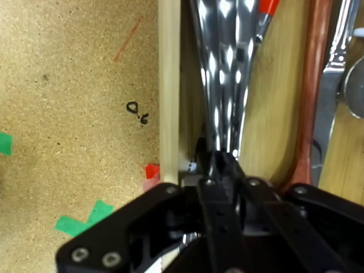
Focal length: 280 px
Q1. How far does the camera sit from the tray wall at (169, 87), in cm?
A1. About 14.3 cm.

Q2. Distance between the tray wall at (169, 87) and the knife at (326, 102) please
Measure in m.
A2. About 0.096 m.

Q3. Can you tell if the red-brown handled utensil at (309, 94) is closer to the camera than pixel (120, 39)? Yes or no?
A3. Yes.

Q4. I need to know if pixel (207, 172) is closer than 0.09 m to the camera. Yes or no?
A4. No.

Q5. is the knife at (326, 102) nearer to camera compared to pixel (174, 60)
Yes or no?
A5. No.

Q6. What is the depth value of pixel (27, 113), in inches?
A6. About 11.1 in.

